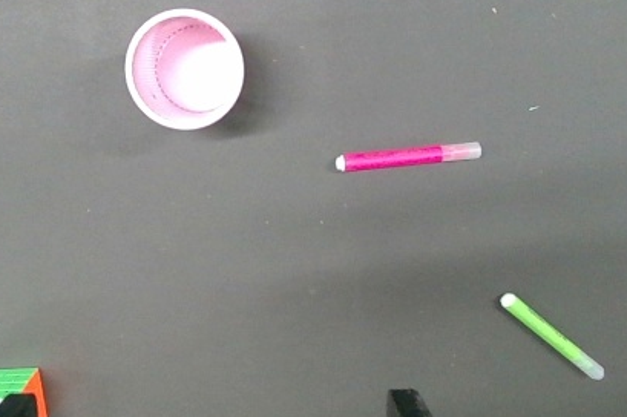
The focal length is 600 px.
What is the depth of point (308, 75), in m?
0.542
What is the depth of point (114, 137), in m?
0.560
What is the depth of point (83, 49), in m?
0.543
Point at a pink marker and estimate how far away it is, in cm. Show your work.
Location: (411, 158)
Edge pixels: (335, 163), (480, 150)
Size in pixels = √((480 − 335)² + (163 − 150)²) = 146 px
Real size ≈ 13.5 cm
Distance from the camera = focal length × real size / size in pixels = 600 × 13.5 / 146 = 55.5 cm
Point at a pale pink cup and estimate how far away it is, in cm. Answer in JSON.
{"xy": [186, 71], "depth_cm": 54.3}
